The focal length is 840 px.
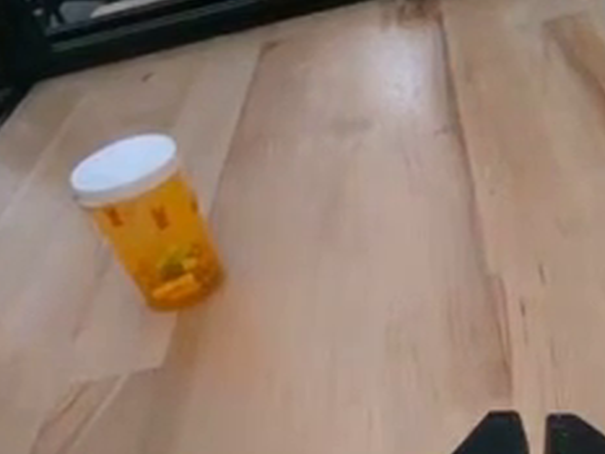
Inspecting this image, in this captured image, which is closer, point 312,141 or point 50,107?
point 312,141

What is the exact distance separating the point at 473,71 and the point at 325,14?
208 mm

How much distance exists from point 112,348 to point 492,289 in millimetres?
167

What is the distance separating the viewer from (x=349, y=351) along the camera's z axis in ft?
1.085

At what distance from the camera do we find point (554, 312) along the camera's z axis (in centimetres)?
31.0

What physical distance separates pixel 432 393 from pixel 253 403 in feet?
0.231

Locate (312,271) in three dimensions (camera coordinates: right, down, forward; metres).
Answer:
(0.006, 0.020, 0.388)

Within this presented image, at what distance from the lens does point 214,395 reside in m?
0.335

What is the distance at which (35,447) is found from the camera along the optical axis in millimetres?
344

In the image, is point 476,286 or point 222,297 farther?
point 222,297

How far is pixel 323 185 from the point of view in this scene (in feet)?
1.484

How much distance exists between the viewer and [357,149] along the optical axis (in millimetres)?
476

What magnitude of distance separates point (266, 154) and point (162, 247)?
0.143 metres

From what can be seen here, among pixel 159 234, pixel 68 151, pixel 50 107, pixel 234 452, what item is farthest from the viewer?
pixel 50 107

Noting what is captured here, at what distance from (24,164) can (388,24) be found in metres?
0.267

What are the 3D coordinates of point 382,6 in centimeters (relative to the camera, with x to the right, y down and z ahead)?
(6.4, -17.0, 66.8)

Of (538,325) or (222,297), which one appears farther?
(222,297)

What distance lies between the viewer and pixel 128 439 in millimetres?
329

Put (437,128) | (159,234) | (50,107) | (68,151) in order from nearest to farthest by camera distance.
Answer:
1. (159,234)
2. (437,128)
3. (68,151)
4. (50,107)

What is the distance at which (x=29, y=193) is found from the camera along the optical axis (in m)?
0.561

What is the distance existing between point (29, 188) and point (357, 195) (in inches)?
9.31

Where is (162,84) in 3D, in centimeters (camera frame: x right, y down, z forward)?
(-9.8, -10.3, 65.9)

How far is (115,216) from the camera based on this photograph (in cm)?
37.0
